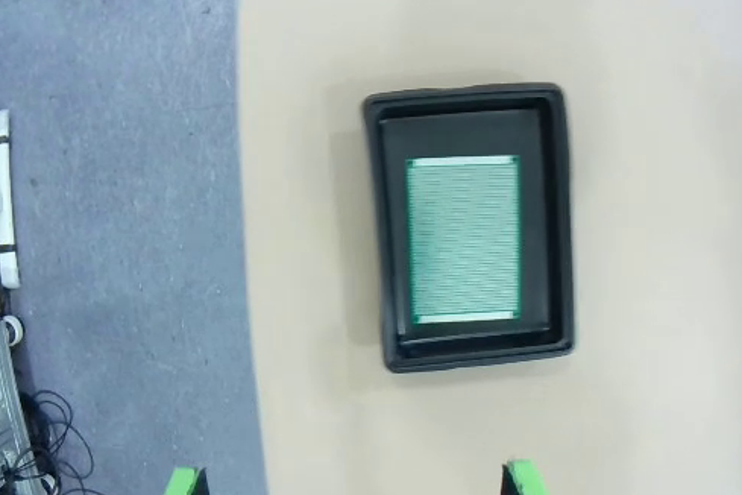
What's the camera's distance to the green perforated board at <465, 198> (cm)? Round it. Number only. 38
Could you tell me how long the green perforated board at <465, 198> is in the real world (cm)? Round it. Number only. 12
Is the green perforated board at <465, 198>'s width under 4.8 cm? Answer yes or no. no
